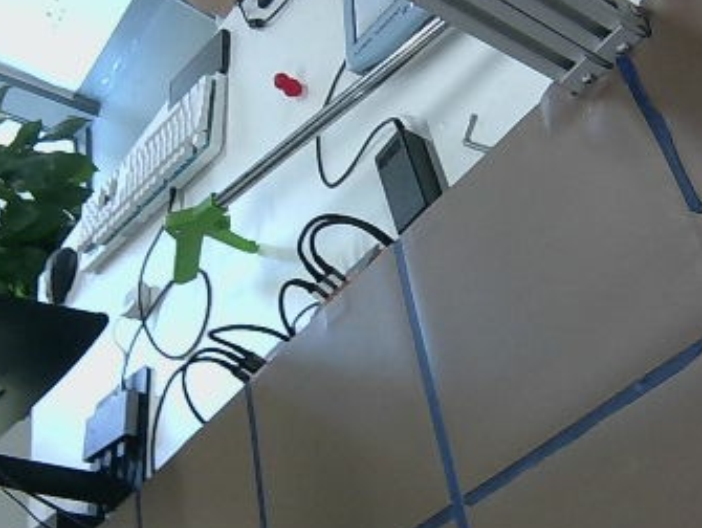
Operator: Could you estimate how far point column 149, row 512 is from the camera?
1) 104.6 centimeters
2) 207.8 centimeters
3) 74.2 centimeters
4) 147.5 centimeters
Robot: 1
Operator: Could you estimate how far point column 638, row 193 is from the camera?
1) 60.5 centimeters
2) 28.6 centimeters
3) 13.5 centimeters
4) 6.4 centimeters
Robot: 1
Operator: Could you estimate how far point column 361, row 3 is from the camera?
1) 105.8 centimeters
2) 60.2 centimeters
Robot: 1
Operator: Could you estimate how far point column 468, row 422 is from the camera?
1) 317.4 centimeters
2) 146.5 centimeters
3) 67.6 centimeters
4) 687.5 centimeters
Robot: 3
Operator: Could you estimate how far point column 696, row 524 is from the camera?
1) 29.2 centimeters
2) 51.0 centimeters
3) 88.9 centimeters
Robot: 2
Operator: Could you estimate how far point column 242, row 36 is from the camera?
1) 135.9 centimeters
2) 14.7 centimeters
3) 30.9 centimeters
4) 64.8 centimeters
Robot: 1
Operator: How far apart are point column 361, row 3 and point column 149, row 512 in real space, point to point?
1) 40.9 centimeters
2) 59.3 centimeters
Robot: 2
